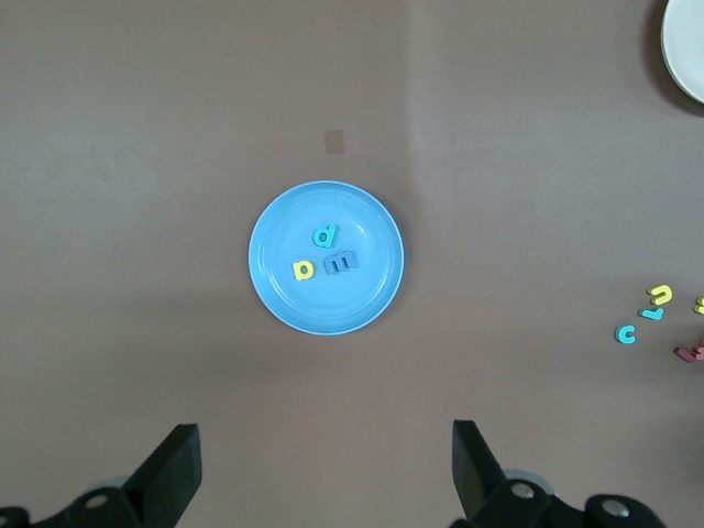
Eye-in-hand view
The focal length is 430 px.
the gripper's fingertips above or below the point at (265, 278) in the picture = below
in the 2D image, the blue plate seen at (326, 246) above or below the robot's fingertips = above
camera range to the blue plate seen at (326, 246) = 56 centimetres
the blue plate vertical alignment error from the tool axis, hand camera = up: 6 centimetres
